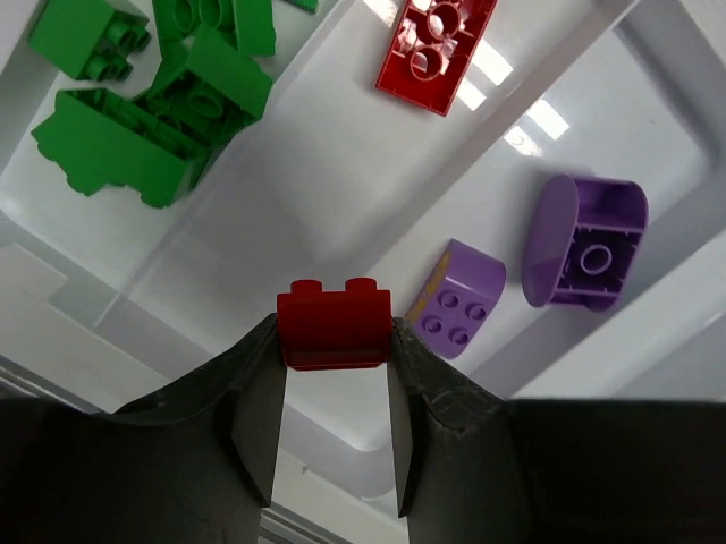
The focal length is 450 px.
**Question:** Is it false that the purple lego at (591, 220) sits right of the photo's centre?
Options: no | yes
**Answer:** no

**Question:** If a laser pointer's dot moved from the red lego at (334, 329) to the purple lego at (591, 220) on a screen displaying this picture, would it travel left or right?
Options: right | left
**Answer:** right

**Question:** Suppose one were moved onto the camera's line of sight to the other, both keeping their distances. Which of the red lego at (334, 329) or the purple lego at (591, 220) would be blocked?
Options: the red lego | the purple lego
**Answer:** the purple lego

